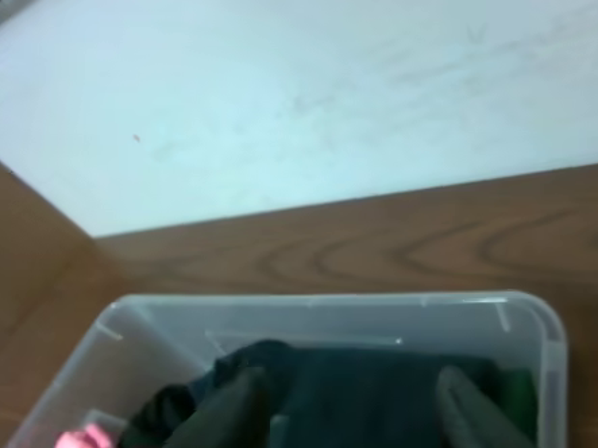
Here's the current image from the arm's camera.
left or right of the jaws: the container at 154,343 left
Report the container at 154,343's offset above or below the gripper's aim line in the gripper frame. down 18.8 cm
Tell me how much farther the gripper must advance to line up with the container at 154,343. 26.2 cm
